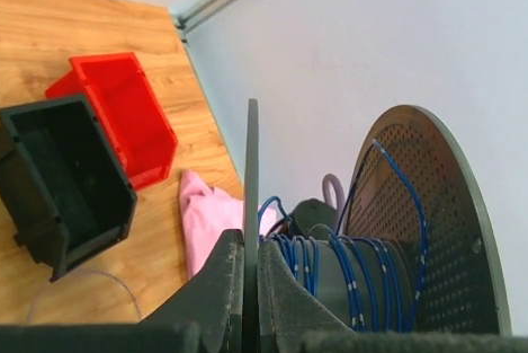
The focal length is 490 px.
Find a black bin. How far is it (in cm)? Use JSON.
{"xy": [80, 201], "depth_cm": 60.8}
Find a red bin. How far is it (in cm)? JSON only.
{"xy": [106, 77], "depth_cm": 67.5}
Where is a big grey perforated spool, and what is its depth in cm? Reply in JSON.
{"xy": [464, 307], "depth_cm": 13.3}
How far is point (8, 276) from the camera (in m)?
0.505
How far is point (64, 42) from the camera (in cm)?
68.8
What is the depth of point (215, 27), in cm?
98.6
